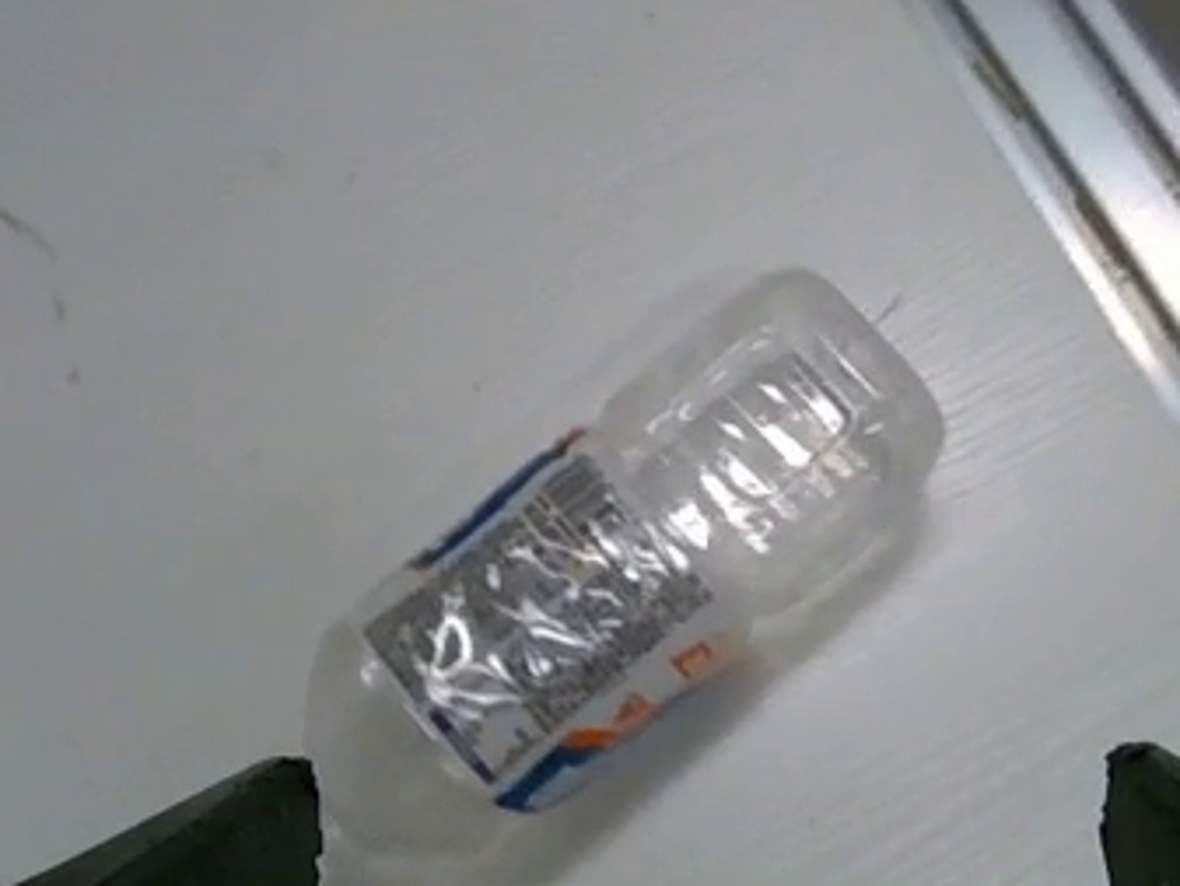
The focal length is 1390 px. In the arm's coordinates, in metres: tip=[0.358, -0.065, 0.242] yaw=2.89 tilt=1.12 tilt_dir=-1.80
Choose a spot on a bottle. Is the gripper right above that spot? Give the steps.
Bottle: pixel (758, 467)
Going straight down, the gripper lands at: (786, 877)
Gap right in the image ~ -0.003 m
Gap up in the image ~ 0.090 m
Image right, in the arm's axes = (cos(yaw), sin(yaw)) = (cos(2.89), sin(2.89)) = (-0.969, 0.249)
Image up, in the arm's axes = (-sin(yaw), cos(yaw)) = (-0.249, -0.969)
Move = gap right * image right + gap up * image up = -0.003 * (-0.969, 0.249) + 0.090 * (-0.249, -0.969) = (-0.020, -0.088) m
New position = tip + move = (0.358, -0.065) + (-0.020, -0.088) = (0.338, -0.153) m
Length of the move = sqrt((-0.020)**2 + (-0.088)**2) = 0.090 m
Lined up (within 0.02 m)? 0.090 >= 0.02, so no
